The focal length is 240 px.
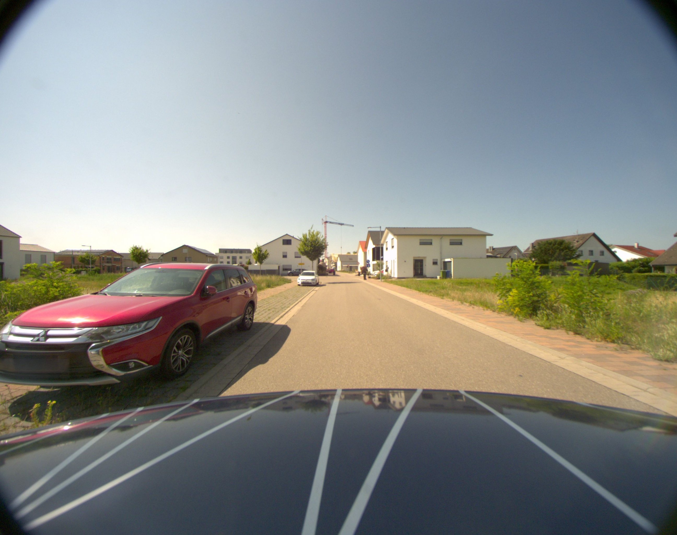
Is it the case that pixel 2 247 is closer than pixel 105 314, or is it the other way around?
pixel 105 314

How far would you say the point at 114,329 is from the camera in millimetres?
2748

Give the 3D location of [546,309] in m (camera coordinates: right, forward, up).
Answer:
(5.72, 6.58, -1.10)

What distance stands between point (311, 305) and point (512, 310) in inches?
306

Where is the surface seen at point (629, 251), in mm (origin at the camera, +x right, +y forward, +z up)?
(85821, 70547, 5545)

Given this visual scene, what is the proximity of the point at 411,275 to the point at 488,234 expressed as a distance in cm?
1122

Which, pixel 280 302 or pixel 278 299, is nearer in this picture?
pixel 280 302

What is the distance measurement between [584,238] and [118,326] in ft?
263

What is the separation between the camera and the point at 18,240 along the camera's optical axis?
31.6m

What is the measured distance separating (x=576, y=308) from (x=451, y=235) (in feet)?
88.6

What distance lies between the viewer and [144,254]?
39.1m

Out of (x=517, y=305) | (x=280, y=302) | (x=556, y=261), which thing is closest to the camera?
(x=517, y=305)

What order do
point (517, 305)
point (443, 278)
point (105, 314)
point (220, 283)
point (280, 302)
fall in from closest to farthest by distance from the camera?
point (105, 314) → point (220, 283) → point (517, 305) → point (280, 302) → point (443, 278)

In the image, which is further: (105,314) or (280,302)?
(280,302)

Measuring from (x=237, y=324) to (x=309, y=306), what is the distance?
5.75m

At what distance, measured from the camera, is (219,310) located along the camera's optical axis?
4.53 metres

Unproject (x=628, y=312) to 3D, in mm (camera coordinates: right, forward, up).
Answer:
(6701, 5515, -972)

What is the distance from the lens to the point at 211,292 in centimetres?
503

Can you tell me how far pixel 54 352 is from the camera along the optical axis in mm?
2400

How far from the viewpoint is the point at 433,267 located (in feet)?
102

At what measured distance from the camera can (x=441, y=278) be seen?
27.0 meters

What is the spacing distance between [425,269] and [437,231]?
17.9ft

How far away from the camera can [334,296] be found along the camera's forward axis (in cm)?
1440
